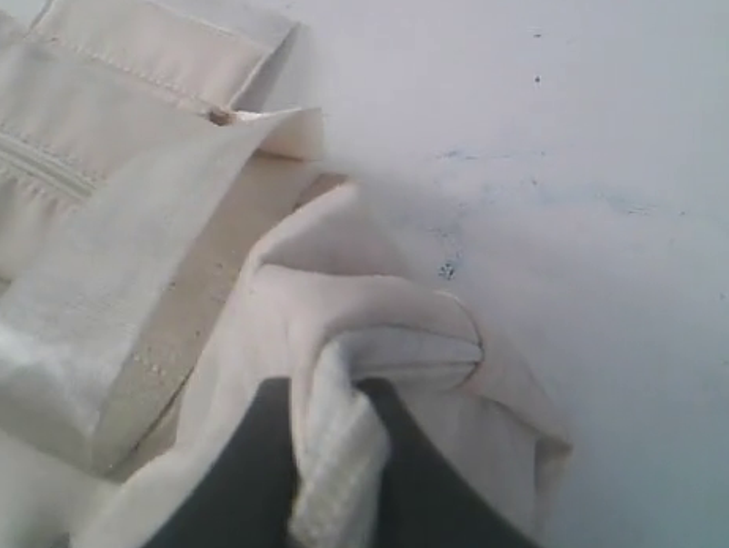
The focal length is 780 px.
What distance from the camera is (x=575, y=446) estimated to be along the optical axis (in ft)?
1.014

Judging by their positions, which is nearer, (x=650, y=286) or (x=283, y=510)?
(x=283, y=510)

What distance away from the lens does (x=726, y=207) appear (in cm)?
34.0

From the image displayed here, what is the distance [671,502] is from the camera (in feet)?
0.997

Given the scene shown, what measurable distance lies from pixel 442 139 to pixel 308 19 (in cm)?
8.9

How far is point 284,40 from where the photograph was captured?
361 mm

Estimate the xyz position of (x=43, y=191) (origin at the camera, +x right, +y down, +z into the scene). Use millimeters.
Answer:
(-118, -30, 280)

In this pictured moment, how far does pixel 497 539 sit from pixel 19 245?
24.5 centimetres

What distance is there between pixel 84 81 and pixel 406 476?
26.7 cm

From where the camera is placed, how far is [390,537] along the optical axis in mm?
77

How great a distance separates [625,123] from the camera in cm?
35.1

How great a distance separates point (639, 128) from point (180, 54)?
0.209m

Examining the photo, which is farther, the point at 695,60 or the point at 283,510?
the point at 695,60

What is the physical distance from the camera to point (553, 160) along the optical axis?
13.59 inches

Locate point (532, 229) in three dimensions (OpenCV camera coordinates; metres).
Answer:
(0.071, -0.019, 0.335)

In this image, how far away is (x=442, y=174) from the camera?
34.2 centimetres

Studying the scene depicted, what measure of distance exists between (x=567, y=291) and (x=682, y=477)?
8.0 centimetres

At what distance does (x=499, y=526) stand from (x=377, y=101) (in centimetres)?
29.2

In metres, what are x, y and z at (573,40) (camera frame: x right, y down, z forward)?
(0.096, -0.108, 0.364)

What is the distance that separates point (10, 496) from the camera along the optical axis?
0.258 m
